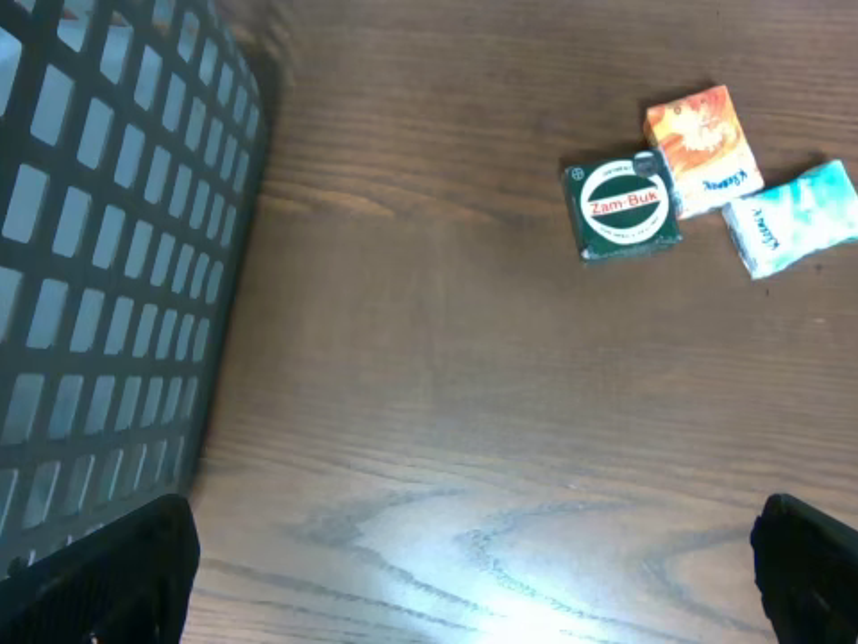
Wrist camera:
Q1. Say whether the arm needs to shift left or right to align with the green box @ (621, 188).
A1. Confirmed: right.

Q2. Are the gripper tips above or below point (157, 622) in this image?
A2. In the image, the gripper tips are above point (157, 622).

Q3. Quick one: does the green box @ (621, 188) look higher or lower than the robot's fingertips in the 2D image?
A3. The green box @ (621, 188) is higher in the 2D image.

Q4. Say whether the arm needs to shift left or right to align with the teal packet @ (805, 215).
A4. Confirmed: right.

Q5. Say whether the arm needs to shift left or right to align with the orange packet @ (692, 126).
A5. Confirmed: right.

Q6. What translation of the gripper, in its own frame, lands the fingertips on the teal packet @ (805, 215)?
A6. Move the gripper 20.6 cm to the right, 2.4 cm down and 27.7 cm forward.

